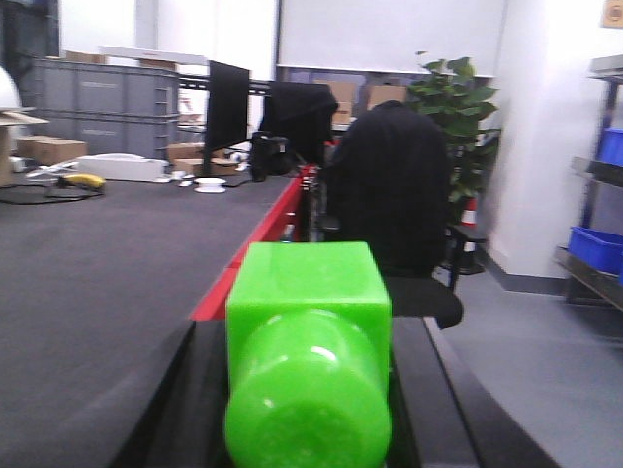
Can you tell me which is farther away, the dark monitor at (225, 104) or point (160, 68)?
a) the dark monitor at (225, 104)
b) point (160, 68)
b
Which of the two, point (431, 209) or point (519, 209), is further from the camera?
a) point (519, 209)
b) point (431, 209)
a
What depth would a depth sensor at the camera report for point (447, 184)?
a) 7.0 ft
b) 3.3 ft
a
How far away does point (440, 160) sit from the point where this was shot?
a) 11.5 ft
b) 6.9 ft
b
Tell me the distance between point (143, 319) and the dark monitor at (225, 104).
a) 3.9 ft
b) 6.0 ft
a
How far does the camera sit from point (143, 319)?
a) 4.2 ft
b) 2.6 ft
b
Straight-line distance, point (447, 184) to point (160, 68)?
a) 2.1 ft
b) 19.3 ft
c) 9.2 ft
d) 4.4 ft
d
